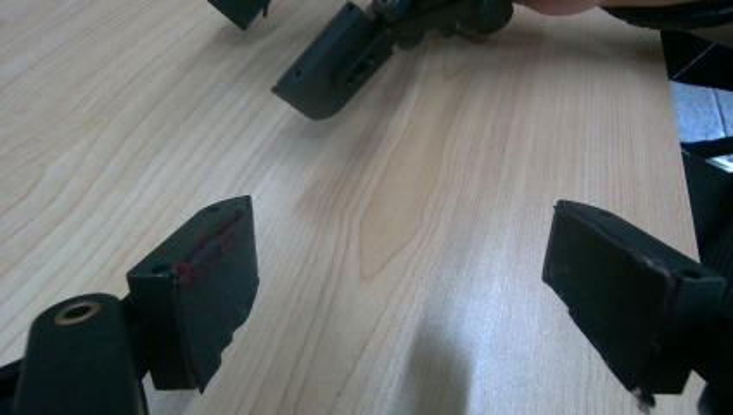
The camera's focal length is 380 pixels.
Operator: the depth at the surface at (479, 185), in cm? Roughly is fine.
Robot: about 16 centimeters
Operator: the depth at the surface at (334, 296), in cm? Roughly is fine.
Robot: about 13 centimeters
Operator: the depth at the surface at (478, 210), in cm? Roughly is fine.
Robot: about 16 centimeters
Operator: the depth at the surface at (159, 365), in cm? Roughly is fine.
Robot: about 7 centimeters
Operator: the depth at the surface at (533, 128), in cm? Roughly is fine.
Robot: about 19 centimeters
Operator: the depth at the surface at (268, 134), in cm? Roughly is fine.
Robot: about 17 centimeters
